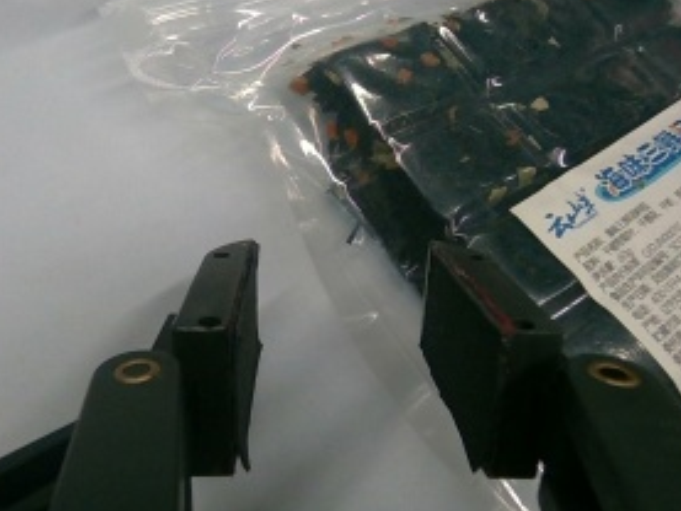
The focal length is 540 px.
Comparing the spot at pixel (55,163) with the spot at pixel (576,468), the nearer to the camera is the spot at pixel (576,468).
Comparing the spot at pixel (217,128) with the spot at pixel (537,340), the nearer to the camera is the spot at pixel (537,340).
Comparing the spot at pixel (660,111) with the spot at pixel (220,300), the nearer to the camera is the spot at pixel (220,300).
